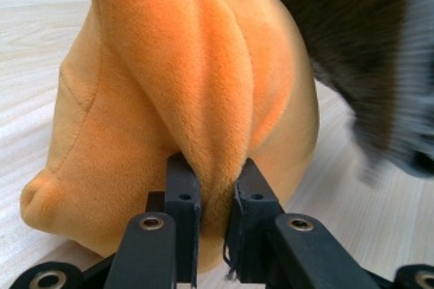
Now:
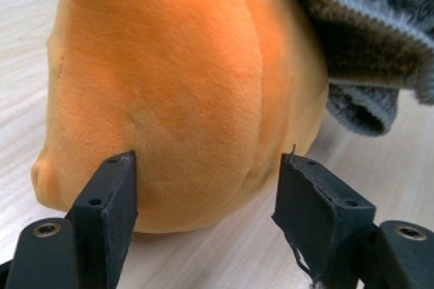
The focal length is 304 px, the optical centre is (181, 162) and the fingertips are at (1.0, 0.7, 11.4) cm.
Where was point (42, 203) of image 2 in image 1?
[28, 223]
